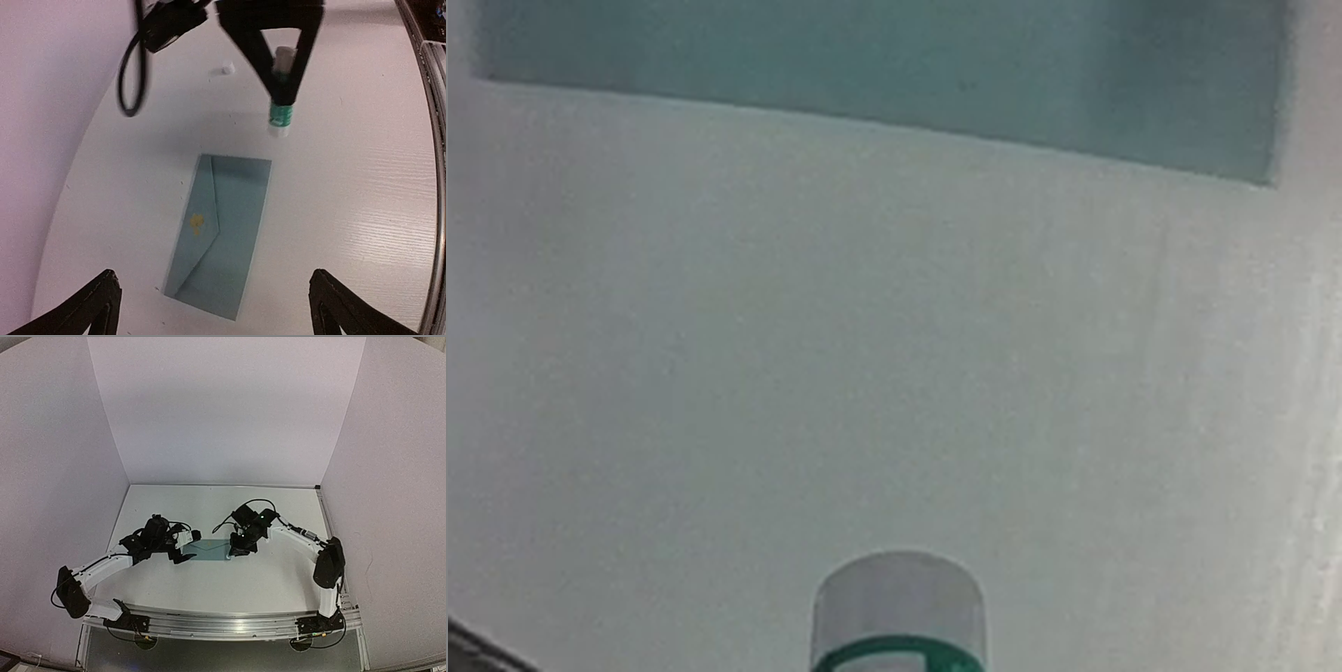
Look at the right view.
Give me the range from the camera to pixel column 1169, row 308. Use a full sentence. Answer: In this image, the depth of pixel column 1169, row 308 is roughly 20 centimetres.
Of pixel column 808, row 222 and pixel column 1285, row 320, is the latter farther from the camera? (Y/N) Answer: N
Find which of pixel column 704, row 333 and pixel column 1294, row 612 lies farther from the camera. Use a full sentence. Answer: For pixel column 704, row 333 versus pixel column 1294, row 612, the deeper object is pixel column 704, row 333.
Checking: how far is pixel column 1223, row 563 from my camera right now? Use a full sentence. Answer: From where the picture was taken, pixel column 1223, row 563 is about 22 centimetres away.
